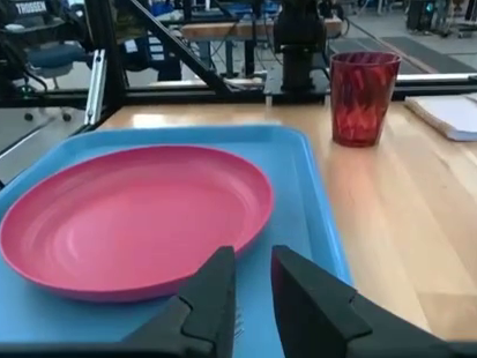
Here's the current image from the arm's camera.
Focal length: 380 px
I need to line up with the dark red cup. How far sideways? 16.1 centimeters right
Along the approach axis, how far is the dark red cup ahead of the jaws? 39.1 centimeters
